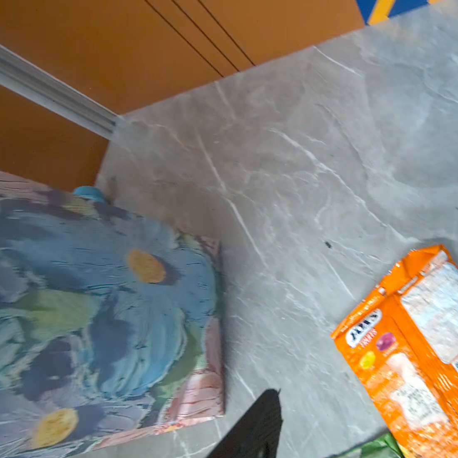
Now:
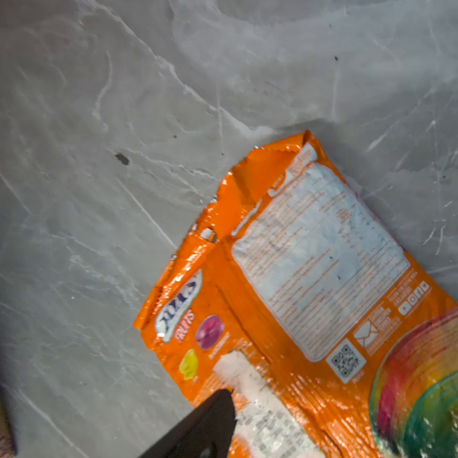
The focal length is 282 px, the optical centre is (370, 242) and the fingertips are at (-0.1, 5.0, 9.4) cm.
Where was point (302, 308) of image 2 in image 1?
[440, 334]
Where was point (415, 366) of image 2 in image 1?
out of view
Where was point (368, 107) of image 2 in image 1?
out of view
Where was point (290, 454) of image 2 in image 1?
[428, 415]
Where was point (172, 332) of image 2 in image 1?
[358, 341]
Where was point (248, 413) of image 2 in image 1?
[404, 389]
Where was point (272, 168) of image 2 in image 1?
[421, 261]
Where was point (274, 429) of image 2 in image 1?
[419, 400]
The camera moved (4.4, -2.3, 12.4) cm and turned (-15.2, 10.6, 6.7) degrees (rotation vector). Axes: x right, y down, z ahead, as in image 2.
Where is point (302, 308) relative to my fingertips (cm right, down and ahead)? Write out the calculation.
Match in image 1: (440, 334)
Lens distortion: small
Without the rotation = (440, 334) rotated by (15.2, -10.6, -6.7) degrees = (390, 250)
Shift in x = 390 − 302 = 88 px
Pixels from centre = 390 − 370 = 20 px
Depth = (focal length × move right − pixels from centre × move ahead) / shift = (282 × 4.4 − 20 × 12.4) / 88 = (1240.8 − 248) / 88 = 992.8 / 88 = 11.3 cm
Right of the camera = (x − centre x) × depth / focal length = (302 − 370) × 11.3 / 282 = -2.7 cm
Down from the camera = (y − centre y) × depth / focal length = (308 − 242) × 11.3 / 282 = 2.6 cm
From the fingertips = (right, down, depth) − fingertips = (-2.7, 2.6, 11.3) − (-0.1, 5.0, 9.4) = (-2.6, -2.4, 1.9) cm
Between the fingers? no
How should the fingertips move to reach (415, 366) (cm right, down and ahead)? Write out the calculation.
Match in image 1: out of view, so can't triangulate
Estimated depth ≈ 10.9 cm
Right of the camera ≈ 1.7 cm
Down from the camera ≈ 4.5 cm
From the fingertips = (right, down, depth) − fingertips = (1.7, 4.5, 10.9) − (-0.1, 5.0, 9.4) = (1.8, -0.5, 1.5) cm
Between the fingers? no
